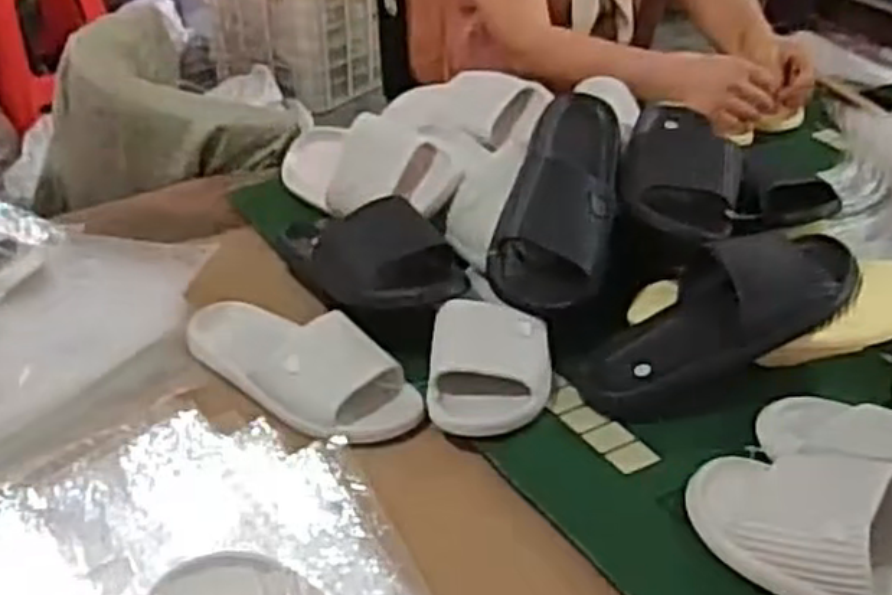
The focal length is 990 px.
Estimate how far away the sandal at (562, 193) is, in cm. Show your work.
Opposite edges: (602, 97), (529, 315)
True size ≈ 21.8 cm
Size in pixels = √((602 - 529)² + (315 - 97)²) = 230 px
Distance = focal length · true size / size in pixels = 990 · 21.8 / 230 = 93.8 cm
